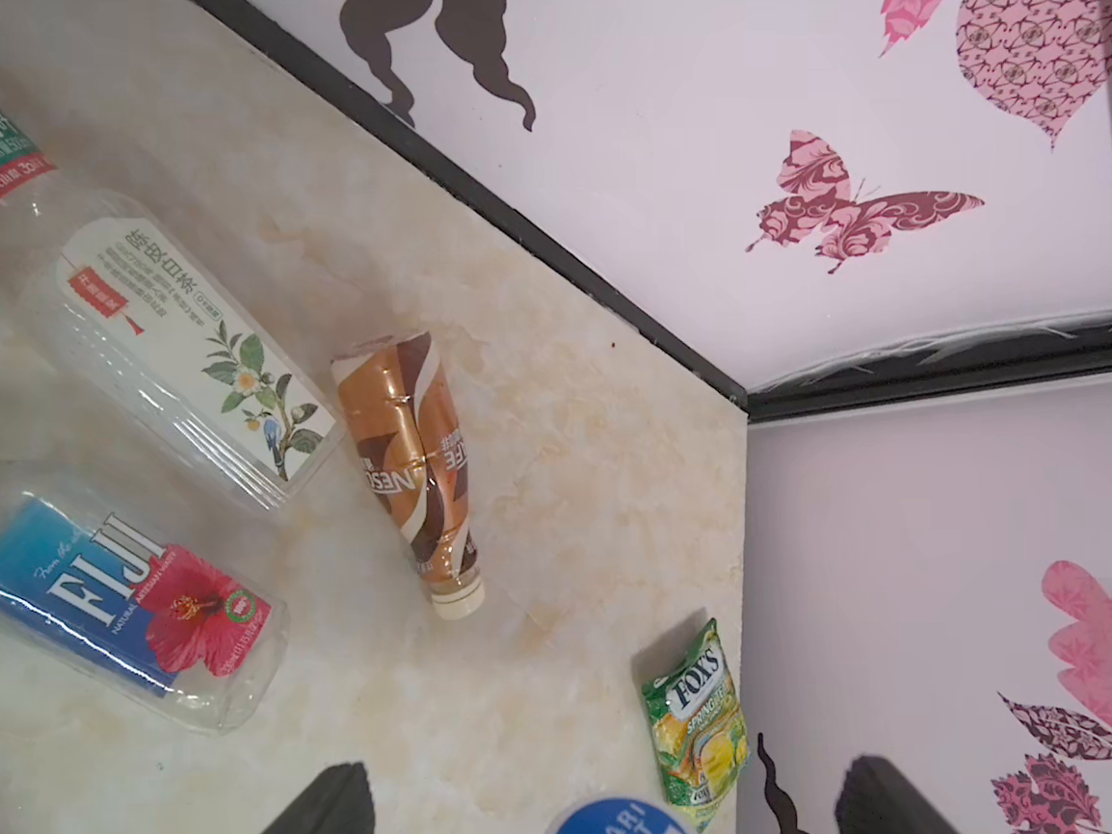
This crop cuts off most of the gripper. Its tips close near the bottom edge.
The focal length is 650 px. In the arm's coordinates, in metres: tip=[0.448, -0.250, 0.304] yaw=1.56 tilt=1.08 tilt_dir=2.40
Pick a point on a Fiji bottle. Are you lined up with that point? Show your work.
Fiji bottle: pixel (48, 554)
Where the gripper would land if lowered straight down: (52, 681)
Offset right in the picture ≈ -0.020 m
Offset up in the picture ≈ 0.045 m
Picture right, in the arm's axes = (cos(yaw), sin(yaw)) = (cos(1.56), sin(1.56)) = (0.011, 1.000)
Picture up, in the arm's axes = (-sin(yaw), cos(yaw)) = (-1.000, 0.011)
Move = offset right × picture right + offset up × picture up = -0.020 × (0.011, 1.000) + 0.045 × (-1.000, 0.011) = (-0.045, -0.020) m
Goal = tip + move = (0.448, -0.250) + (-0.045, -0.020) = (0.403, -0.270) m
Distance to move = √((-0.045)² + (-0.020)²) = 0.049 m
Lined up (within 0.02 m)? 0.049 ≥ 0.02, so no
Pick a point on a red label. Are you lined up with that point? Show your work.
Red label: pixel (29, 165)
Where the gripper would land if lowered straight down: (52, 681)
Offset right in the picture ≈ -0.049 m
Offset up in the picture ≈ 0.176 m
Picture right, in the arm's axes = (cos(yaw), sin(yaw)) = (cos(1.56), sin(1.56)) = (0.011, 1.000)
Picture up, in the arm's axes = (-sin(yaw), cos(yaw)) = (-1.000, 0.011)
Move = offset right × picture right + offset up × picture up = -0.049 × (0.011, 1.000) + 0.176 × (-1.000, 0.011) = (-0.177, -0.047) m
Goal = tip + move = (0.448, -0.250) + (-0.177, -0.047) = (0.271, -0.297) m
Distance to move = √((-0.177)² + (-0.047)²) = 0.183 m
Lined up (within 0.02 m)? 0.183 ≥ 0.02, so no
